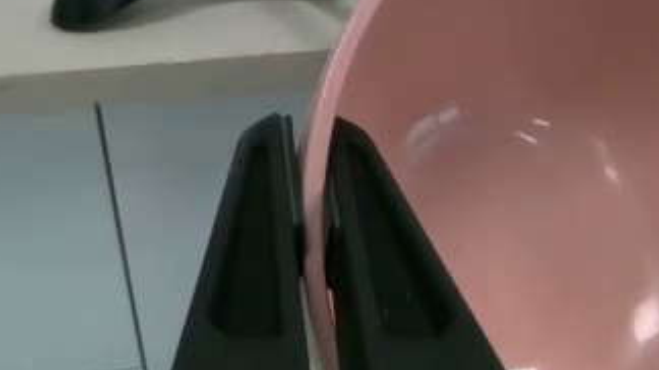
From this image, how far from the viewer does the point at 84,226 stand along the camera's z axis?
0.34 m

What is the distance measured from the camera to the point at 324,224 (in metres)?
0.10

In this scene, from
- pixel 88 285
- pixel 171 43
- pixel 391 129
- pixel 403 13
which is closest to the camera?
pixel 403 13

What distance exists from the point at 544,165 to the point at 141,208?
21.9 centimetres

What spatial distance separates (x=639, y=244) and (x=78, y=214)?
0.841ft

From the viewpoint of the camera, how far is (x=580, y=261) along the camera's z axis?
0.17m

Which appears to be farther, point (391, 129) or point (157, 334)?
point (157, 334)

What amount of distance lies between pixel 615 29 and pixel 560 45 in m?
0.01

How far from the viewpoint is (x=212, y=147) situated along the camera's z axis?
32.1 centimetres

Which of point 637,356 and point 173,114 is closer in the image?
point 637,356

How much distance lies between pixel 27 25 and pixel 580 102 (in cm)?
24.1

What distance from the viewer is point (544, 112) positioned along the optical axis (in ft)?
0.57

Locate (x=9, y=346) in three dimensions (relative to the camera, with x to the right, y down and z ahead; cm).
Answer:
(-19.3, 9.7, 38.5)

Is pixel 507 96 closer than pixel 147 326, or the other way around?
pixel 507 96

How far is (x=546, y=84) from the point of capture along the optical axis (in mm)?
169

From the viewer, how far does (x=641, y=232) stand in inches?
6.91

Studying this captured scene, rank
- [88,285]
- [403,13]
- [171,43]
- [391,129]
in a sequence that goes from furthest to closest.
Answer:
[88,285] > [171,43] > [391,129] > [403,13]

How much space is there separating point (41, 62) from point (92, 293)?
150 millimetres

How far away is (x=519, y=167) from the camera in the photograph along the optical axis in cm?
17.5

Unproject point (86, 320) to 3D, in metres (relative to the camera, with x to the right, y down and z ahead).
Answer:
(-0.144, 0.080, 0.382)

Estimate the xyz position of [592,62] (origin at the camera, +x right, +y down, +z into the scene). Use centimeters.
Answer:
(6.1, -2.9, 16.6)

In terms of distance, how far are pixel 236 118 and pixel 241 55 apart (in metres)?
0.04

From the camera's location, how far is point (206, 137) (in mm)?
316
